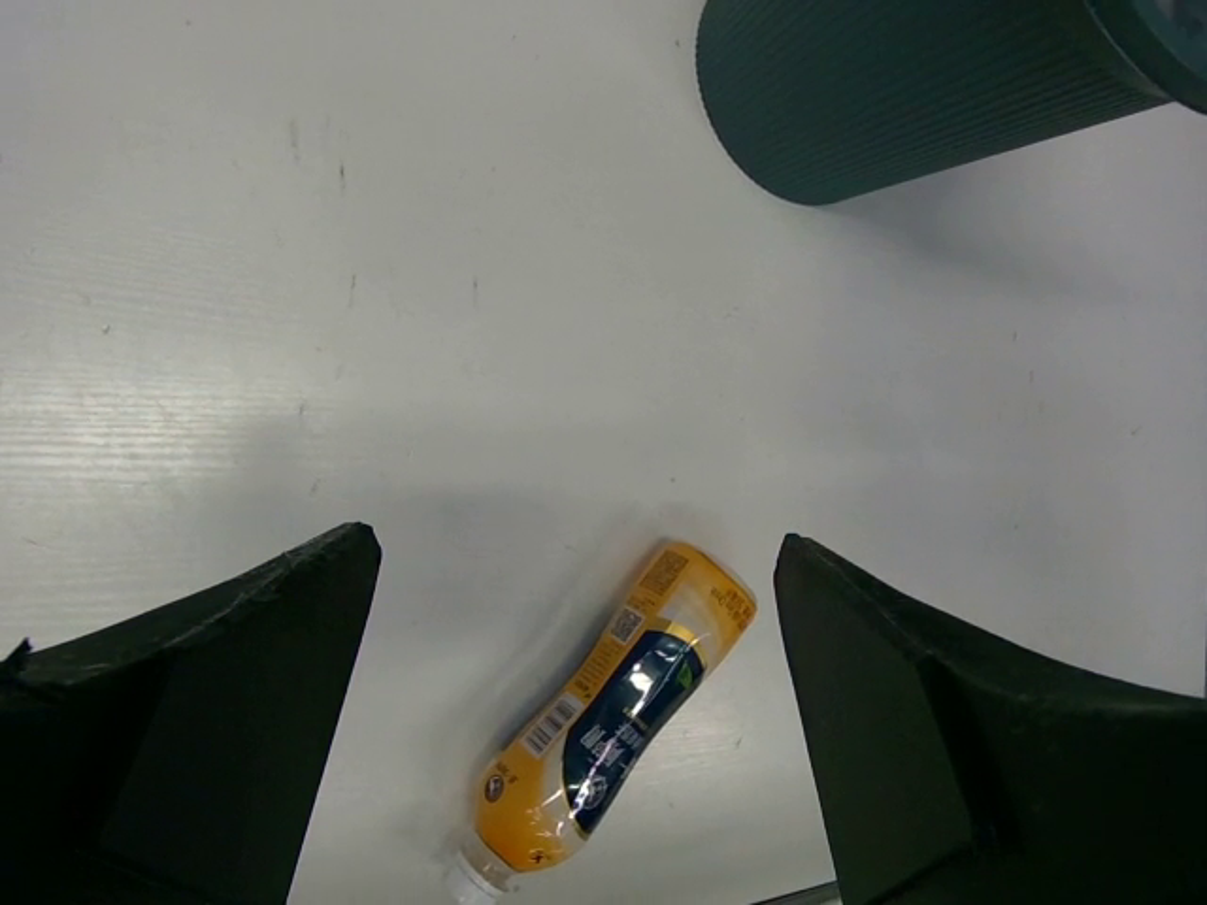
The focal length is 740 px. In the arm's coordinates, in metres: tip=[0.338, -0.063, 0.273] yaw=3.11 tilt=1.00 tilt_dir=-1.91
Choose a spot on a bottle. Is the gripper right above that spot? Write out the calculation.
Bottle: at (547, 790)
Where the gripper would land: (378, 509)
Gap right in the picture ≈ 0.076 m
Gap up in the picture ≈ -0.137 m
Picture right, in the arm's axes = (cos(yaw), sin(yaw)) = (cos(3.11), sin(3.11)) = (-1.000, 0.032)
Picture up, in the arm's axes = (-sin(yaw), cos(yaw)) = (-0.032, -1.000)
Move = gap right × picture right + gap up × picture up = 0.076 × (-1.000, 0.032) + (-0.137) × (-0.032, -1.000) = (-0.072, 0.139) m
Target = tip + move = (0.338, -0.063) + (-0.072, 0.139) = (0.266, 0.076) m
Length of the move = √((-0.072)² + 0.139²) = 0.157 m
Lined up (within 0.02 m)? 0.157 ≥ 0.02, so no
